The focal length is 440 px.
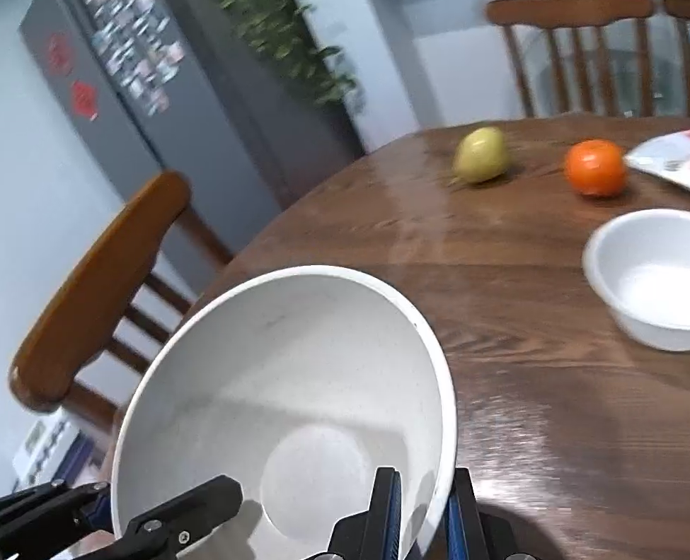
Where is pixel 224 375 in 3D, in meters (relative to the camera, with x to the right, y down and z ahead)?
(-0.054, 0.040, 0.187)

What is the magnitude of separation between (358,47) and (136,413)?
135.9 centimetres

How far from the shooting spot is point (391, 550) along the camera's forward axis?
78 mm

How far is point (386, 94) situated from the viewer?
1347 mm

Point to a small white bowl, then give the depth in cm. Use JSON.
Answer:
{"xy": [672, 281], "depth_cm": 24.7}

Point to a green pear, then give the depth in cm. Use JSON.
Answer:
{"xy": [482, 155], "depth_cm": 43.2}

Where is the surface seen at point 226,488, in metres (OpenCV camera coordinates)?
(-0.050, 0.080, 0.156)

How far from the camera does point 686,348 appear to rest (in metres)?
0.199

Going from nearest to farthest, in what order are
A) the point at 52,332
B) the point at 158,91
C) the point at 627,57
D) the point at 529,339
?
the point at 529,339 → the point at 52,332 → the point at 627,57 → the point at 158,91

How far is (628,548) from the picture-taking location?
14.9 cm

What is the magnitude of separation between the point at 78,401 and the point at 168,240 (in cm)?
141.1

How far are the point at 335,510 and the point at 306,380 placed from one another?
0.057 m

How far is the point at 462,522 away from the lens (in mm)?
83

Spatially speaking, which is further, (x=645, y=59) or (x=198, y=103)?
(x=198, y=103)

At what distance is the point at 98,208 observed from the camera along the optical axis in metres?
1.615

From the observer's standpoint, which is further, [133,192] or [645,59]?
[133,192]

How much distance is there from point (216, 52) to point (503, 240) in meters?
1.054

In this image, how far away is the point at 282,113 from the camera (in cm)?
127.4

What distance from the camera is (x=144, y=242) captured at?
0.619m
